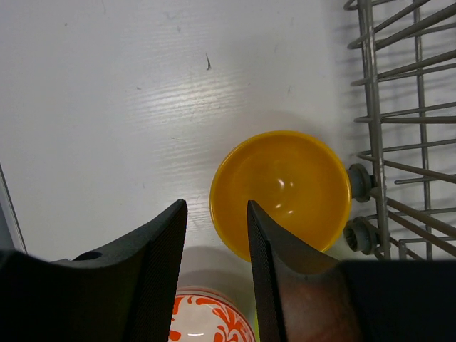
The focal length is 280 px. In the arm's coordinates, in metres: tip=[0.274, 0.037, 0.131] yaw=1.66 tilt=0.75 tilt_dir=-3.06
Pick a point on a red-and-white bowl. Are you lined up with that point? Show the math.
Red-and-white bowl: at (210, 320)
Spot straight below the gripper: (219, 182)
Gap right in the image ≈ -0.009 m
Gap up in the image ≈ -0.144 m
Image right, in the arm's axes = (cos(yaw), sin(yaw)) = (cos(1.66), sin(1.66)) = (-0.089, 0.996)
Image up, in the arm's axes = (-sin(yaw), cos(yaw)) = (-0.996, -0.089)
Move = gap right × image right + gap up × image up = -0.009 × (-0.089, 0.996) + (-0.144) × (-0.996, -0.089) = (0.144, 0.004) m
New position = tip + move = (0.274, 0.037) + (0.144, 0.004) = (0.418, 0.041) m
Length of the move = √(0.144² + 0.004²) = 0.144 m
Lined up (within 0.02 m)? 0.144 ≥ 0.02, so no
